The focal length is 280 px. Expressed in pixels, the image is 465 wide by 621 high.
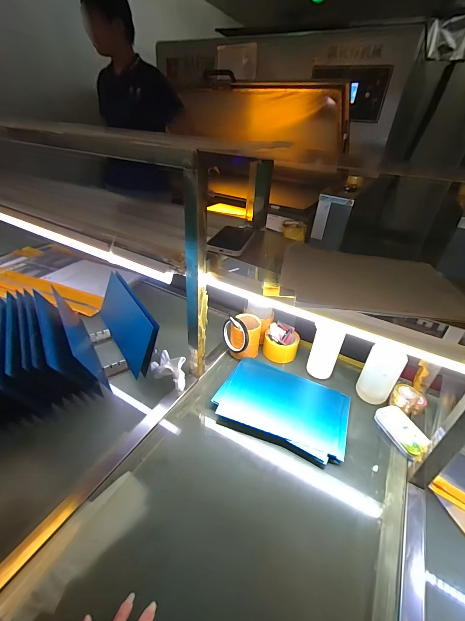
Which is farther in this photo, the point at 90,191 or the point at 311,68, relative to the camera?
the point at 311,68

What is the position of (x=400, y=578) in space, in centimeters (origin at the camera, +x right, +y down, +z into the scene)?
(24.6, 39.4, 41.4)

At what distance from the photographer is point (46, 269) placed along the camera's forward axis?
986 millimetres

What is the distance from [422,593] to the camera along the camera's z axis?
0.40m

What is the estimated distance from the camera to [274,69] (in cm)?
175.9

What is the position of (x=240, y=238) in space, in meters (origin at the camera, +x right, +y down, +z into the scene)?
(0.020, -0.185, 0.727)

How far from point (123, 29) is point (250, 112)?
72.2 centimetres

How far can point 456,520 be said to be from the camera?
48.1 cm

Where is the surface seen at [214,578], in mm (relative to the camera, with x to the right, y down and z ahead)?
(-26, 392, 411)

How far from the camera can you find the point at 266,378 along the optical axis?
695mm

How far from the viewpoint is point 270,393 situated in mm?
661

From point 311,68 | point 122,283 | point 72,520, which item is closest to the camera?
point 72,520

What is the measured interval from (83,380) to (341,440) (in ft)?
1.80

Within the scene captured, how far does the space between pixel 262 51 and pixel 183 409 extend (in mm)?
2132

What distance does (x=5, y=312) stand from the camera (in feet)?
1.94

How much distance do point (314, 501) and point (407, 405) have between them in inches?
12.34

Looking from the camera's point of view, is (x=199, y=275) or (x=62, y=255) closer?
(x=199, y=275)

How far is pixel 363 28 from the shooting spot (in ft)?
4.62

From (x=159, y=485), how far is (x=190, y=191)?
50.3 centimetres

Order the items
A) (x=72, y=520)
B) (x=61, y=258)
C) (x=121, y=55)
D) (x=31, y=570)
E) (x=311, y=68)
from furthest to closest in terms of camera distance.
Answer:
(x=311, y=68) > (x=121, y=55) > (x=61, y=258) > (x=72, y=520) > (x=31, y=570)

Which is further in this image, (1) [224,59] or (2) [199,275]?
(1) [224,59]

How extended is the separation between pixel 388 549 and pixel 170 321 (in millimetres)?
879

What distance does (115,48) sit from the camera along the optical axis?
1395mm
